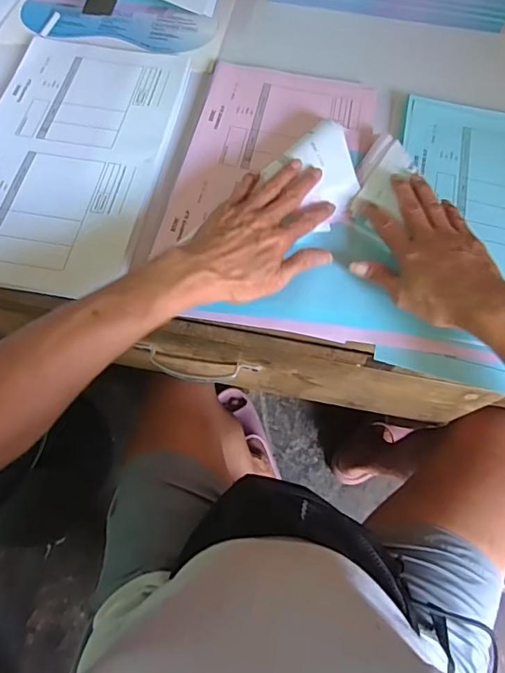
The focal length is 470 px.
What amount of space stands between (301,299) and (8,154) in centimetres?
38.7

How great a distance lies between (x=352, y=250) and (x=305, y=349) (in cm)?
14.0

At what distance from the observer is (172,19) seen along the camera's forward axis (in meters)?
0.633

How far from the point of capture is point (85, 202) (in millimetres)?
511

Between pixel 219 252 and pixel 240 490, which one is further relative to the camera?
pixel 240 490

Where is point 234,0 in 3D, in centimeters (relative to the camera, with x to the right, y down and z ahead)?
(-2.8, -51.6, 63.8)

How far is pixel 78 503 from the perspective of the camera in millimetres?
1230

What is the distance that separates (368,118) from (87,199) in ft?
1.185

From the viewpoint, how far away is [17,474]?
853 mm

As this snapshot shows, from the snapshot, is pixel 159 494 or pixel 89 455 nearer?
pixel 159 494

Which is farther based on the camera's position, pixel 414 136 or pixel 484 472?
pixel 484 472

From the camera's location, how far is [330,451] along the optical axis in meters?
1.241

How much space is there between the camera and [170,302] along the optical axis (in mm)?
394

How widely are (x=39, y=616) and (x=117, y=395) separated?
1.593 ft

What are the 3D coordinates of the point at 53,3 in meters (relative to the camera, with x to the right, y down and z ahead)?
(-0.300, -0.502, 0.632)

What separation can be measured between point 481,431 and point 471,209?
1.167 feet

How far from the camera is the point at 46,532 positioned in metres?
1.207

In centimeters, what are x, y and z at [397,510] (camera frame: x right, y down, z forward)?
(20.2, 23.3, 69.5)

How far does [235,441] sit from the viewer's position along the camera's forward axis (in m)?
0.956

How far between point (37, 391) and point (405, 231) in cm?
35.5

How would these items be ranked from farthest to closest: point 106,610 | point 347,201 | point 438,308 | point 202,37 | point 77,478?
1. point 77,478
2. point 202,37
3. point 106,610
4. point 347,201
5. point 438,308

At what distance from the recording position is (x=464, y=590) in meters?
0.588

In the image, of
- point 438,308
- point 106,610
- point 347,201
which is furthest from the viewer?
point 106,610
